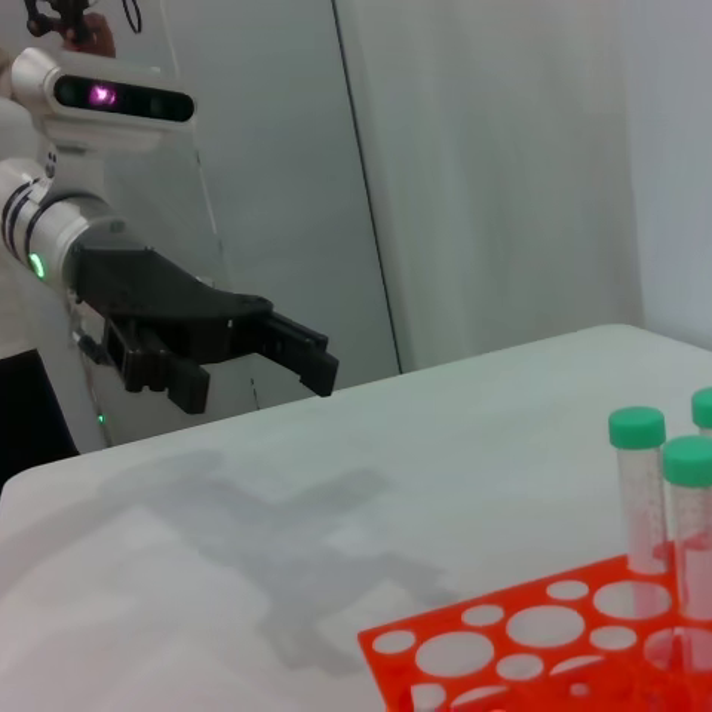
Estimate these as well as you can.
The cap near (635,429) has a width of 0.018 metres.
Measured from the camera, the cap near (635,429) is 0.308 metres away.
